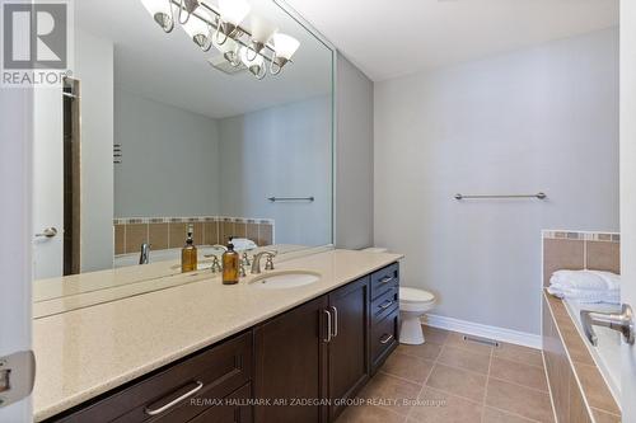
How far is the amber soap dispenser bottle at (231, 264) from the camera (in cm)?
141.5
